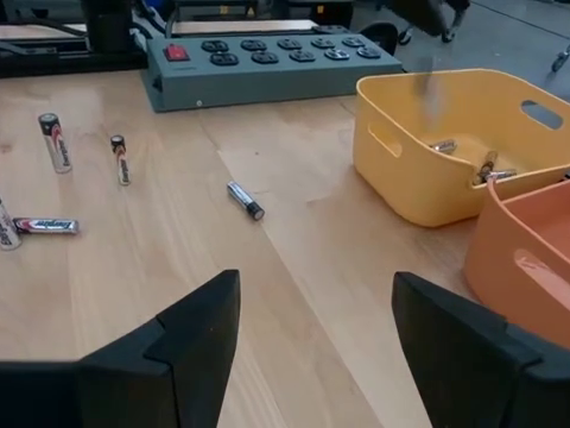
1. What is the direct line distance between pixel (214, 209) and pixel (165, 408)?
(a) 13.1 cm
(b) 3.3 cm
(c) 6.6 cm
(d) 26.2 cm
(d) 26.2 cm
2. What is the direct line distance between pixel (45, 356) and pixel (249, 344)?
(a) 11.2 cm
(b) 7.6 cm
(a) 11.2 cm
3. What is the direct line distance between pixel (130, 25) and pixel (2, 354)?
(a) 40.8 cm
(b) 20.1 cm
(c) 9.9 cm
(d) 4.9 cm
(a) 40.8 cm
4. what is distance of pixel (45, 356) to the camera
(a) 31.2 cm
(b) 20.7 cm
(b) 20.7 cm
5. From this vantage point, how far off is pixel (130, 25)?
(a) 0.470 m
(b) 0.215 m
(a) 0.470 m
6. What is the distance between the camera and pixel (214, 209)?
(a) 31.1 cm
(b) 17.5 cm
(a) 31.1 cm
